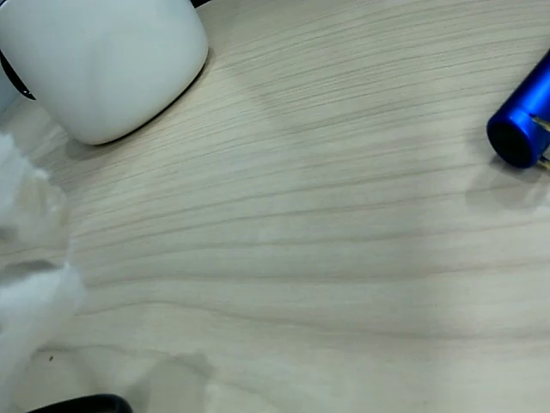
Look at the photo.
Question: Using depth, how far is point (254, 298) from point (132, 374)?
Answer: 1.3 inches

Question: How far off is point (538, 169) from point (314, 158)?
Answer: 2.1 inches

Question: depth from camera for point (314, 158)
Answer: 4.6 inches

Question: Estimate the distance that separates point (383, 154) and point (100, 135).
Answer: 4.3 inches

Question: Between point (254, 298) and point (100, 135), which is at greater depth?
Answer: point (100, 135)

